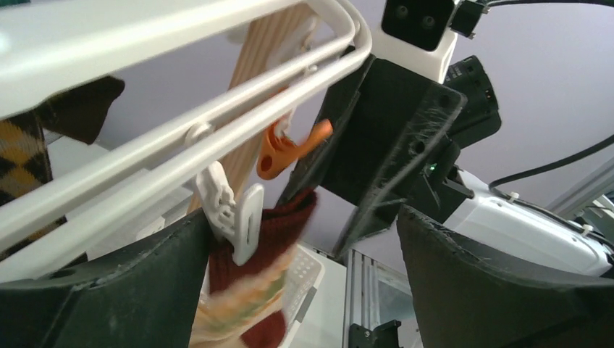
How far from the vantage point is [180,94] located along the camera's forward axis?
654 millimetres

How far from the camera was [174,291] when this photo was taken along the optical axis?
0.104m

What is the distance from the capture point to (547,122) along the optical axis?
0.595 metres

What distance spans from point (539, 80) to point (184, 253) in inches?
26.64

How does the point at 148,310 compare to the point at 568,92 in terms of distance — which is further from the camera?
the point at 568,92

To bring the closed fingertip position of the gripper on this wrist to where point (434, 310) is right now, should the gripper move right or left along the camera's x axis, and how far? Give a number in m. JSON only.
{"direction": "right", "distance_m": 0.044}

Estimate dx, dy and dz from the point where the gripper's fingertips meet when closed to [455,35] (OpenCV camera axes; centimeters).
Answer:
(9.4, -10.5, 4.5)

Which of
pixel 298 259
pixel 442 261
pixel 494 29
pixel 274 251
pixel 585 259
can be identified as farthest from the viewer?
pixel 298 259

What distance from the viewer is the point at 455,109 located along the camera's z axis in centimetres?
18.3

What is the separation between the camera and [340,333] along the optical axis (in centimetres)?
63.5

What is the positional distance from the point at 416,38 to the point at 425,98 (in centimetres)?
4.3

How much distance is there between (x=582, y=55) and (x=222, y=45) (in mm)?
643

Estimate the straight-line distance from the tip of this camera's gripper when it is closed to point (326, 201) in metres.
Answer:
0.622

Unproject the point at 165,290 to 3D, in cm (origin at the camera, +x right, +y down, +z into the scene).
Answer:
(-4.5, 3.6, 9.8)

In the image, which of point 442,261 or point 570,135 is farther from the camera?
point 570,135

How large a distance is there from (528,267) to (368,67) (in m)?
0.153

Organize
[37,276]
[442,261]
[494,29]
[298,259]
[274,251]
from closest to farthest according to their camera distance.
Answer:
[37,276]
[442,261]
[274,251]
[494,29]
[298,259]

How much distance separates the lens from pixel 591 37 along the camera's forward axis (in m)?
0.521

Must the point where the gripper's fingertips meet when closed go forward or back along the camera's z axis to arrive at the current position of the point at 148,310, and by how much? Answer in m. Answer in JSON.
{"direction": "back", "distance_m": 0.062}

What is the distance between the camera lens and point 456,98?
0.183 meters

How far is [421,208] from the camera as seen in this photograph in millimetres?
291

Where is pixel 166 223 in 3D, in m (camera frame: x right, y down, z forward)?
(-0.252, 0.086, 0.551)

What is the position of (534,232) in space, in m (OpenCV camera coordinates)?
(0.234, 0.059, 0.319)

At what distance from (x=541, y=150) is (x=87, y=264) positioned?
2.499 ft

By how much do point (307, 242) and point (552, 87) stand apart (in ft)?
2.051

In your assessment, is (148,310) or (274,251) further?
(274,251)

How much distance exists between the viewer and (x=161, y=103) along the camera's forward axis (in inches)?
26.27
